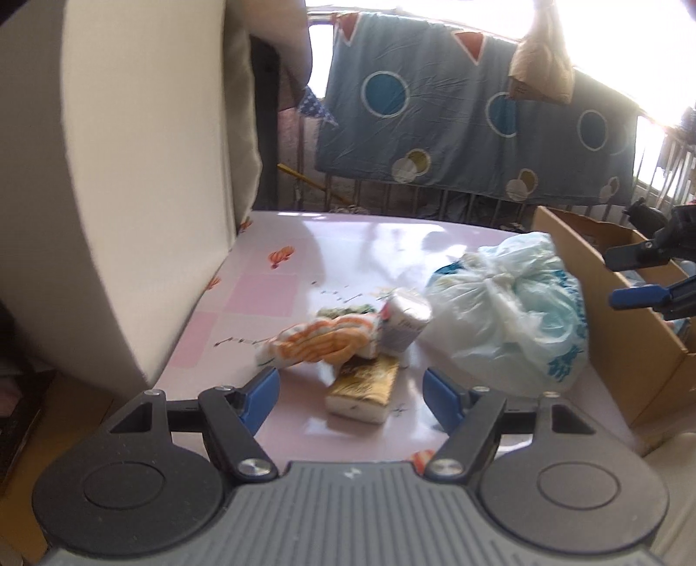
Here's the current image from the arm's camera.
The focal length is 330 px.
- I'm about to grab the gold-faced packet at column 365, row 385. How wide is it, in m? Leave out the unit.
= 0.055
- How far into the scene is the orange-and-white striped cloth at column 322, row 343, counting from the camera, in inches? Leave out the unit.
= 11.8
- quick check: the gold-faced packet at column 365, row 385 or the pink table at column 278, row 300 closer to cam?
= gold-faced packet
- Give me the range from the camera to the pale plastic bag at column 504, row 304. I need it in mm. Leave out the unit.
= 316
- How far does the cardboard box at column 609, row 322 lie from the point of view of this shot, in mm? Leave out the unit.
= 314
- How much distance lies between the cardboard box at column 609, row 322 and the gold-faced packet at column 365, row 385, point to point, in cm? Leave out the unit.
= 31.9
